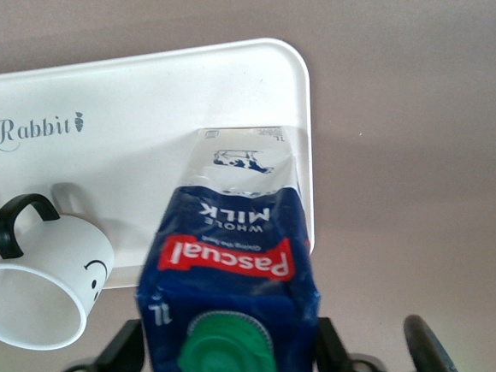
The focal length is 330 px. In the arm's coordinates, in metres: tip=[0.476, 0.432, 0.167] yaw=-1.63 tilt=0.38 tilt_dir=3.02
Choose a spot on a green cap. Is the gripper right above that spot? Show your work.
Green cap: at (227, 363)
Where the gripper would land: (241, 184)
Gap right in the picture ≈ 0.003 m
Gap up in the picture ≈ 0.024 m, after correcting for the viewing angle (in raw pixels, the point is below the landing spot)
Picture right, in the arm's axes = (cos(yaw), sin(yaw)) = (cos(-1.63), sin(-1.63)) = (-0.059, -0.998)
Picture up, in the arm's axes = (-sin(yaw), cos(yaw)) = (0.998, -0.059)
Move = gap right · picture right + gap up · picture up = 0.003 · (-0.059, -0.998) + 0.024 · (0.998, -0.059) = (0.024, -0.004) m
Goal = tip + move = (0.476, 0.432) + (0.024, -0.004) = (0.500, 0.428) m
Length of the move = √(0.024² + (-0.004)²) = 0.024 m
Lined up (within 0.02 m)? 0.024 ≥ 0.02, so no
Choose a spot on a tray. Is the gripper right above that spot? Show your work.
Tray: at (91, 136)
Where the gripper would land: (241, 184)
Gap right in the picture ≈ -0.128 m
Gap up in the picture ≈ 0.050 m
Picture right, in the arm's axes = (cos(yaw), sin(yaw)) = (cos(-1.63), sin(-1.63)) = (-0.059, -0.998)
Picture up, in the arm's axes = (-sin(yaw), cos(yaw)) = (0.998, -0.059)
Move = gap right · picture right + gap up · picture up = -0.128 · (-0.059, -0.998) + 0.050 · (0.998, -0.059) = (0.057, 0.125) m
Goal = tip + move = (0.476, 0.432) + (0.057, 0.125) = (0.533, 0.557) m
Length of the move = √(0.057² + 0.125²) = 0.137 m
Lined up (within 0.02 m)? 0.137 ≥ 0.02, so no
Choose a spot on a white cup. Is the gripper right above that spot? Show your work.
White cup: at (37, 292)
Where the gripper would land: (241, 184)
Gap right in the picture ≈ -0.189 m
Gap up in the picture ≈ -0.083 m
Picture right, in the arm's axes = (cos(yaw), sin(yaw)) = (cos(-1.63), sin(-1.63)) = (-0.059, -0.998)
Picture up, in the arm's axes = (-sin(yaw), cos(yaw)) = (0.998, -0.059)
Move = gap right · picture right + gap up · picture up = -0.189 · (-0.059, -0.998) + (-0.083) · (0.998, -0.059) = (-0.072, 0.194) m
Goal = tip + move = (0.476, 0.432) + (-0.072, 0.194) = (0.404, 0.626) m
Length of the move = √((-0.072)² + 0.194²) = 0.207 m
Lined up (within 0.02 m)? 0.207 ≥ 0.02, so no
